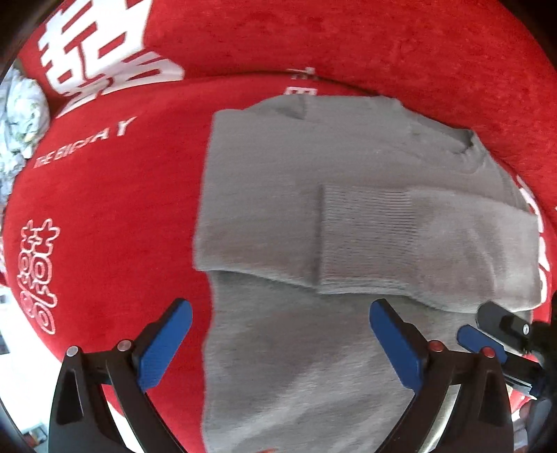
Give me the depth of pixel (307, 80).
About 20.7cm.
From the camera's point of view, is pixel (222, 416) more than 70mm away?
Yes.
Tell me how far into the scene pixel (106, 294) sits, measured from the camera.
Roughly 15.8cm.
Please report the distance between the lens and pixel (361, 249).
It's 14.6cm away.
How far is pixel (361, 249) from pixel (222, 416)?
Around 16.3cm, point to point.
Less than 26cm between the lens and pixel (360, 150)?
Yes.
